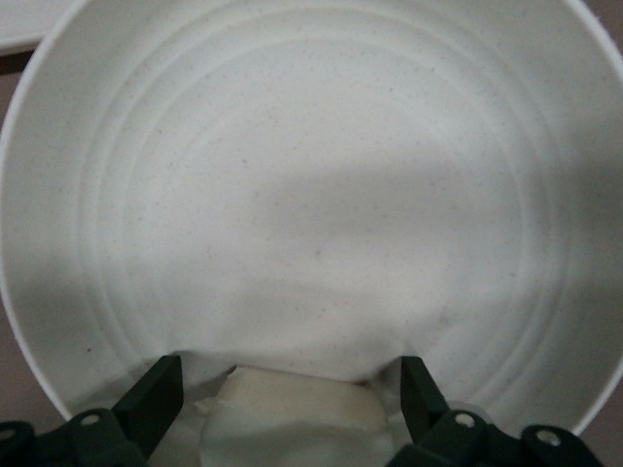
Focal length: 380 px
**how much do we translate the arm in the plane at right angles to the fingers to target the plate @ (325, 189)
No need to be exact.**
Right: 0.01 m / up: 0.08 m

